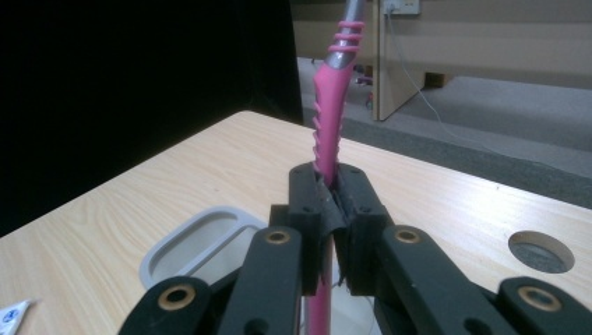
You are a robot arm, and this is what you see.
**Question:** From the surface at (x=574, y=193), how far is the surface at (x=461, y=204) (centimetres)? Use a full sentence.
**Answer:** The real-world distance between the surface at (x=574, y=193) and the surface at (x=461, y=204) is approximately 113.8cm.

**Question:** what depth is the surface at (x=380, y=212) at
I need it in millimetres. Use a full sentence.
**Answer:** The distance between the lens and the surface at (x=380, y=212) is 77mm.

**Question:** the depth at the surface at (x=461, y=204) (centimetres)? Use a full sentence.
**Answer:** The surface at (x=461, y=204) has a depth from the camera of 34.5cm.

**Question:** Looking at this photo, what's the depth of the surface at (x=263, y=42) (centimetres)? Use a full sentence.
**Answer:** The surface at (x=263, y=42) appears at a camera distance of 120.2cm.

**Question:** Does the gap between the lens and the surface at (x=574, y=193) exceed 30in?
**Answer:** yes

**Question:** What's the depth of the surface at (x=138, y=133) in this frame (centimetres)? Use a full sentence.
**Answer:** The depth of the surface at (x=138, y=133) is 89.6cm.

